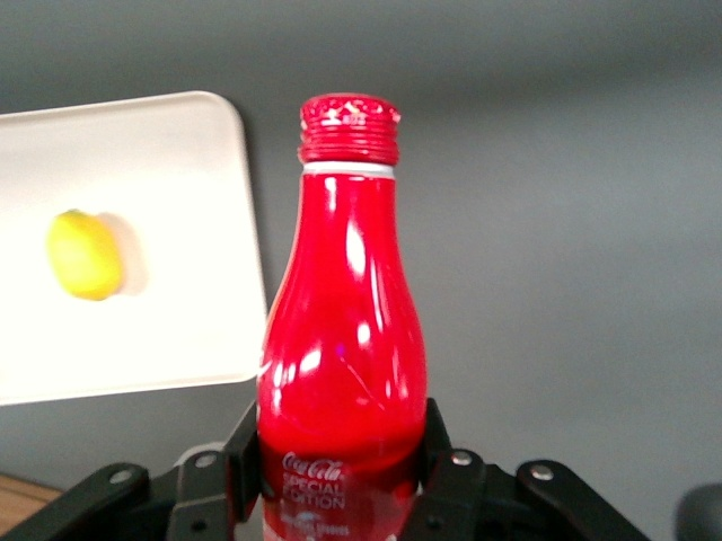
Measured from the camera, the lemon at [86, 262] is 0.351 meters away.
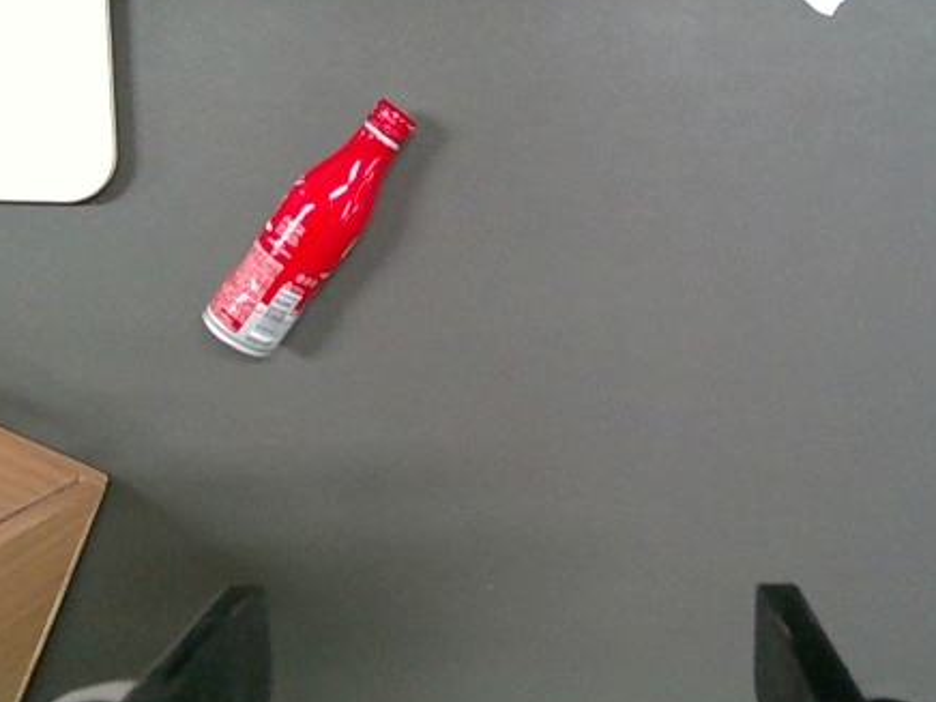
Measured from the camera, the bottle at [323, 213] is 0.516 meters away.
